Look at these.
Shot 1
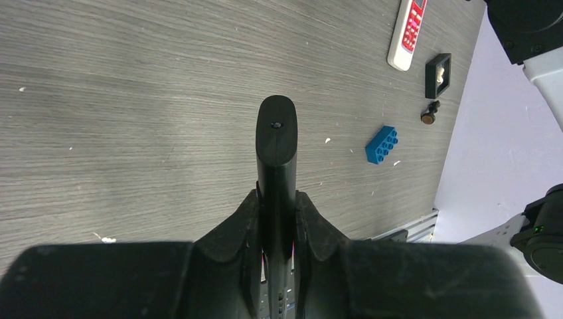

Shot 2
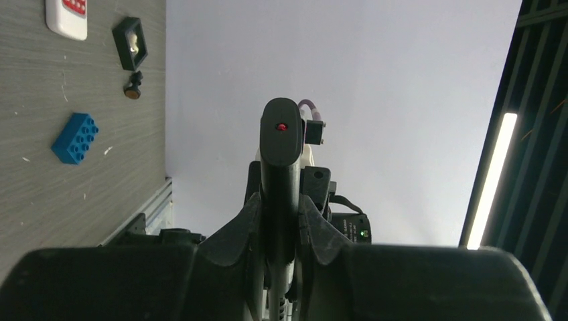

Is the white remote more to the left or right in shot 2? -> left
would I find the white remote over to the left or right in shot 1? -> right
